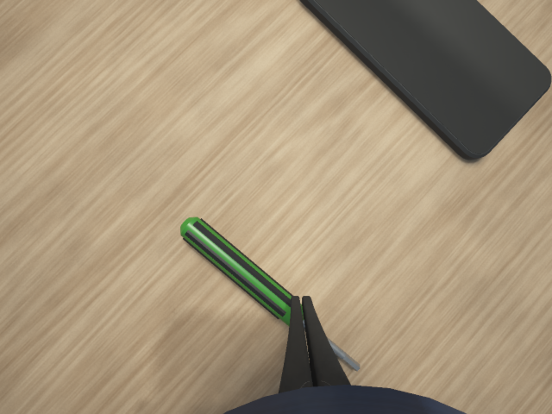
Query: Sideways distance, fingertips to the phone located at (x=443, y=64)? Answer in a sentence.
Result: With respect to the gripper tips, the lateral displacement of the phone located at (x=443, y=64) is 8.1 cm right.
Query: Looking at the gripper, is the screwdriver located at (x=245, y=273) off to its left or its right? Answer in a sentence.
Result: With the gripper as reference, the screwdriver located at (x=245, y=273) sits to the left.
Query: How far is the phone located at (x=443, y=64) displaced vertically from the end effector's aim, in the end effector frame? Answer in a sentence.
Result: To line the gripper up with the phone located at (x=443, y=64) in its own frame, it must move 11.6 cm up.
Query: Find the left/right offset of the spot at (x=260, y=39) relative to the tips of the gripper. Answer in a sentence.
Result: The side-to-side move that centers the gripper on the spot at (x=260, y=39) is 2.1 cm left.
Query: From the fingertips, how far forward (along the gripper axis) is the phone located at (x=443, y=64)? Answer in a sentence.
Result: The axial distance from the jaws to the phone located at (x=443, y=64) is 5.1 cm.
Query: Estimate how far the spot at (x=245, y=276) sits to the left or right of the gripper tips. Answer in a sentence.
Result: Centering the tool tip on the spot at (x=245, y=276) calls for a sideways translation of 2.7 cm left.
Query: How much lateral travel brings the tool tip in line with the spot at (x=542, y=360)? Answer in a sentence.
Result: The left/right displacement of the spot at (x=542, y=360) relative to the tool tip is 13.6 cm right.
